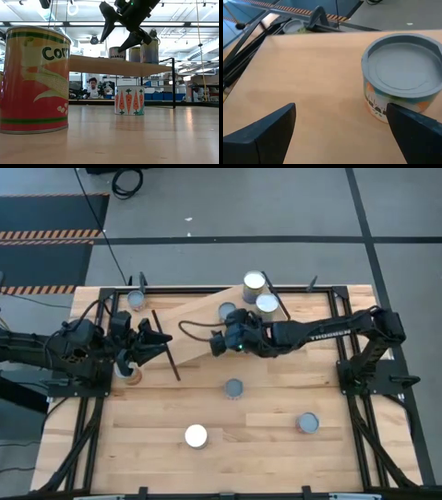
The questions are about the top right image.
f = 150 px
Is the grey-topped can located at (406, 86) located on the left relative to the gripper in this image? Return a boolean. False
Depth reading at the grey-topped can located at (406, 86) in inches? A rough figure will do. 4 inches.
Identify whether the end effector should move up or down in the wrist image to point at the grey-topped can located at (406, 86). Up.
